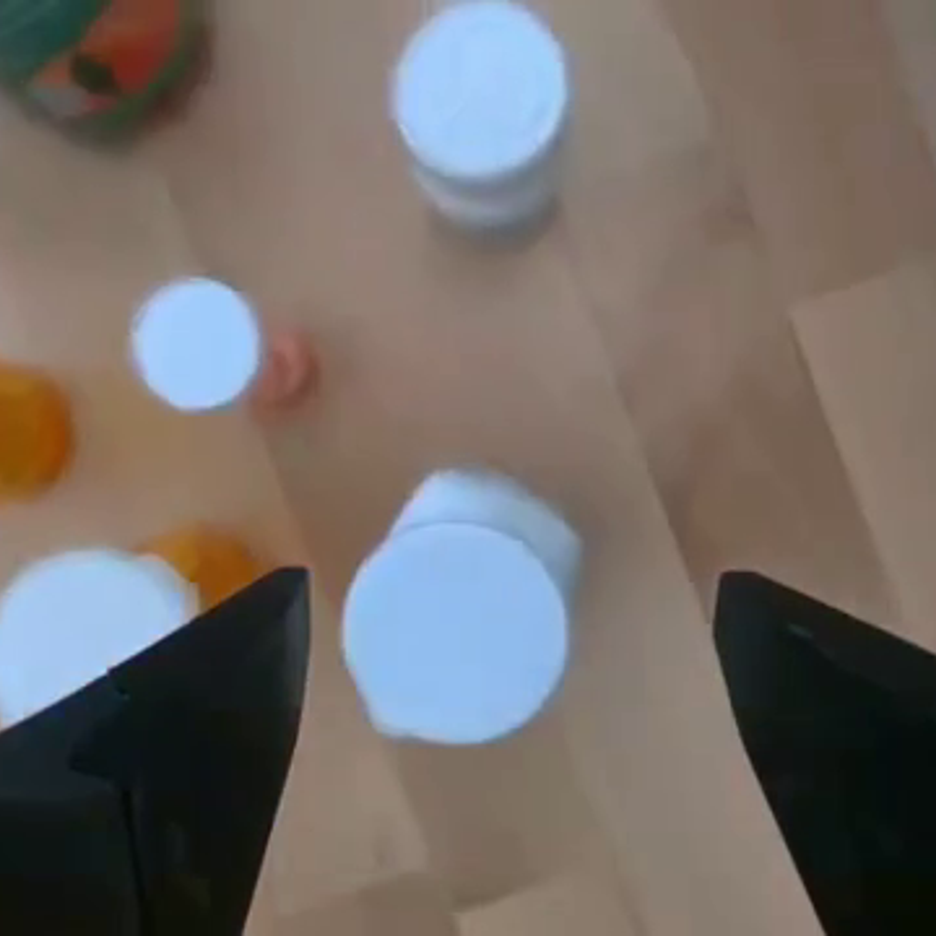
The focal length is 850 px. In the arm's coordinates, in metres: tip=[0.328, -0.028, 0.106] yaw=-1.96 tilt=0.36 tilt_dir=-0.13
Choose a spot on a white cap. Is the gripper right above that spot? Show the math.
White cap: pixel (456, 627)
Where the gripper would land: (520, 579)
Gap right in the image ≈ -0.011 m
Gap up in the image ≈ -0.008 m
Image right, in the arm's axes = (cos(yaw), sin(yaw)) = (cos(-1.96), sin(-1.96)) = (-0.379, -0.925)
Image up, in the arm's axes = (-sin(yaw), cos(yaw)) = (0.925, -0.379)
Move = gap right * image right + gap up * image up = -0.011 * (-0.379, -0.925) + (-0.008) * (0.925, -0.379) = (-0.003, 0.013) m
Target = tip + move = (0.328, -0.028) + (-0.003, 0.013) = (0.325, -0.015) m
Distance to move = sqrt((-0.003)^2 + 0.013^2) = 0.013 m
Lined up (within 0.02 m)? 0.013 < 0.02, so yes
